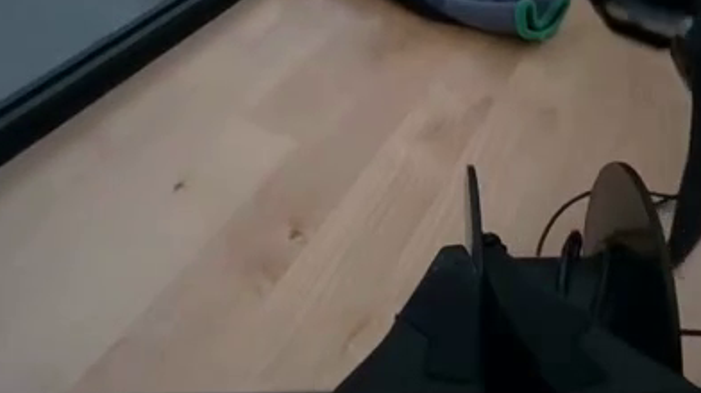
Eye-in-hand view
> Pick the nearer of the puck at (628, 263) and the spot at pixel (567, 95).
The puck at (628, 263).
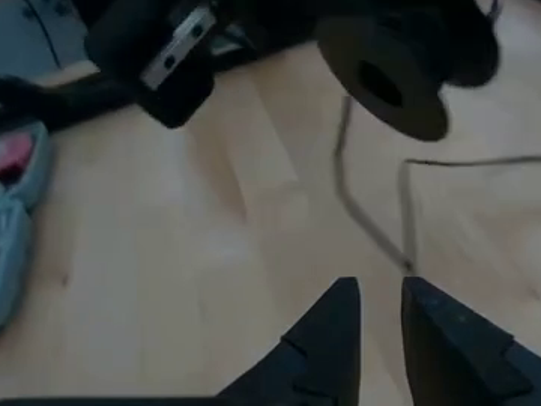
> Pick the nearer of the spot at pixel (511, 296) and the spot at pixel (430, 302).
The spot at pixel (430, 302).
